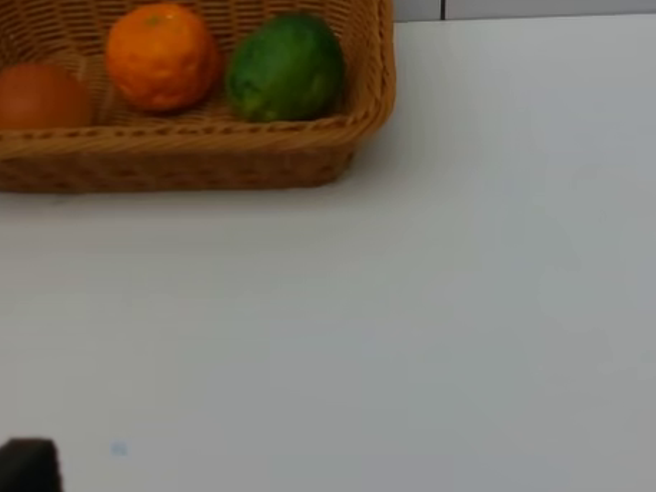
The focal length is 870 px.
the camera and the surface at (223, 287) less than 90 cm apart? yes
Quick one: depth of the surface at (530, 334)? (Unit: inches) 18 in
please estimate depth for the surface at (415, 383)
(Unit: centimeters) 44 cm
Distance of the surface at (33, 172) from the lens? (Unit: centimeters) 53 cm
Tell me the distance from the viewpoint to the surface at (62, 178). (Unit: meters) 0.53 m
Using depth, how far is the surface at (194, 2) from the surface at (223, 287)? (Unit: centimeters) 23 cm
